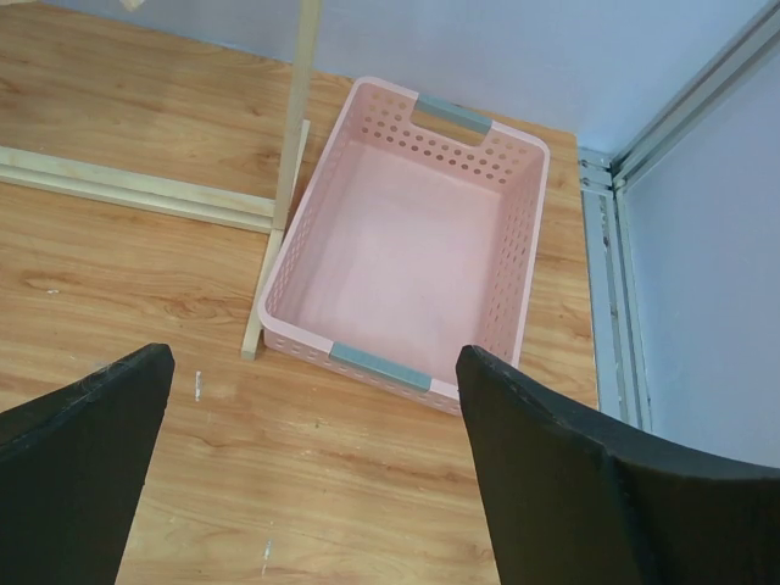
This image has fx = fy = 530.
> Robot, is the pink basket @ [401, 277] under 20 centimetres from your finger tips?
no
